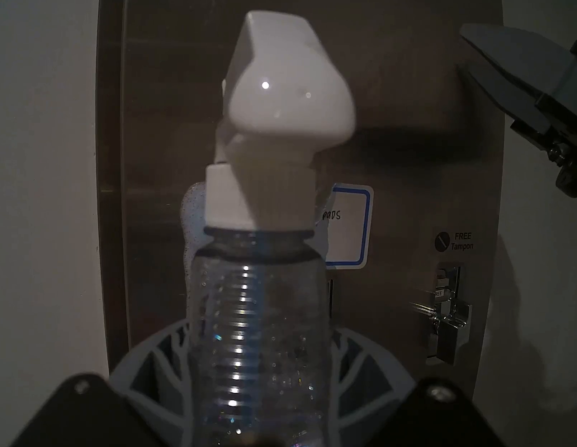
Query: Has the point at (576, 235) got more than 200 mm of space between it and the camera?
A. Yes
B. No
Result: A. Yes
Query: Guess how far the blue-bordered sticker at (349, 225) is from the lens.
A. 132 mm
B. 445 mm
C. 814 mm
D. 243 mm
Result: D. 243 mm
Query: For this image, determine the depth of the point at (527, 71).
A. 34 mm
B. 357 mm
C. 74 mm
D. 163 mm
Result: D. 163 mm
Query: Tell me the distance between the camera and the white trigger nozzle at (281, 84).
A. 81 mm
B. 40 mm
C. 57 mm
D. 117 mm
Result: A. 81 mm
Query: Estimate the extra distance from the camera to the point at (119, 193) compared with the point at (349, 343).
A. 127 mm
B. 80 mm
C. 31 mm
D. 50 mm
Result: B. 80 mm
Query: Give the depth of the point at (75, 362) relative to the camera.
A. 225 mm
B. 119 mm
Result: A. 225 mm
